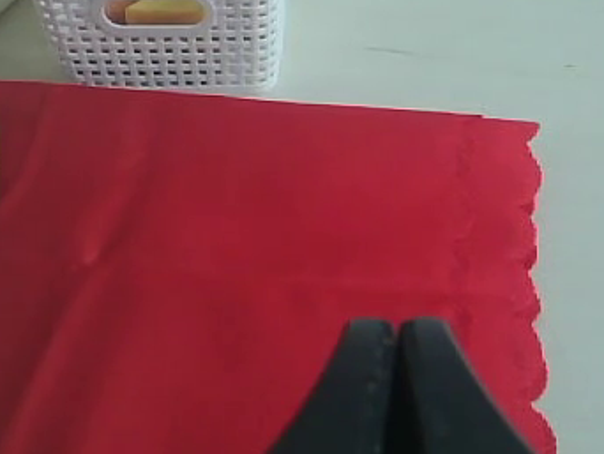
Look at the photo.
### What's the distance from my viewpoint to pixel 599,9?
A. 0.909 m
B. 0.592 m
B. 0.592 m

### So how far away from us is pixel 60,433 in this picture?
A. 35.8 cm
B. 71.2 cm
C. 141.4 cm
A. 35.8 cm

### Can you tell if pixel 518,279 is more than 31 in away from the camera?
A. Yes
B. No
B. No

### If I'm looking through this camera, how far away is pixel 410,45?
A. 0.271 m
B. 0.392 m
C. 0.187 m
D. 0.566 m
D. 0.566 m

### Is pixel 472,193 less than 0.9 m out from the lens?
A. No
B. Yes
B. Yes

